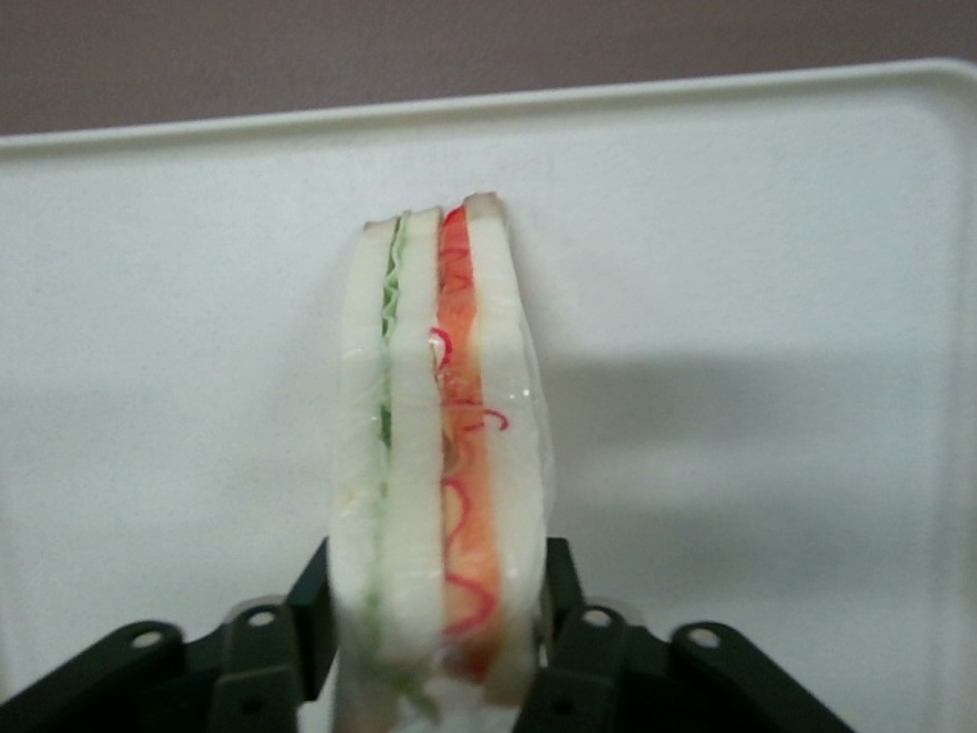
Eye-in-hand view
Operator: With depth held fixed, what translation aligns the gripper with the cream tray at pixel (x=733, y=306) in cm?
Robot: 9.3 right / 6.9 up
Operator: you're the gripper. is the sandwich at pixel (x=444, y=460) less than 11 cm from your fingertips? True or false?
Robot: true
Operator: Along the approach vector, what's the offset from the TCP to the cream tray at pixel (x=733, y=306) in cm? Number only.
Robot: 4.7
